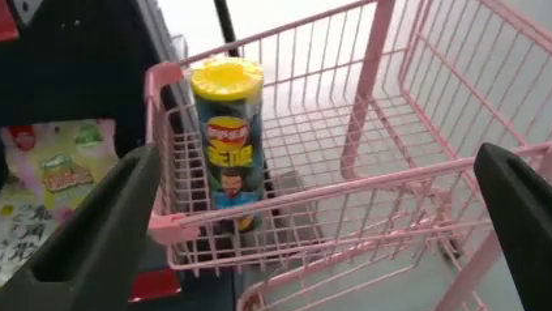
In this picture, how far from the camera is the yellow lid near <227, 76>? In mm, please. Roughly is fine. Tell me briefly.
Looks like 404 millimetres.
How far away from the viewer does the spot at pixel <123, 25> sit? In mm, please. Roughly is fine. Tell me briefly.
675 millimetres.
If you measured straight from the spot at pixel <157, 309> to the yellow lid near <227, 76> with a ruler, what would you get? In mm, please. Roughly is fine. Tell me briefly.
~760 millimetres
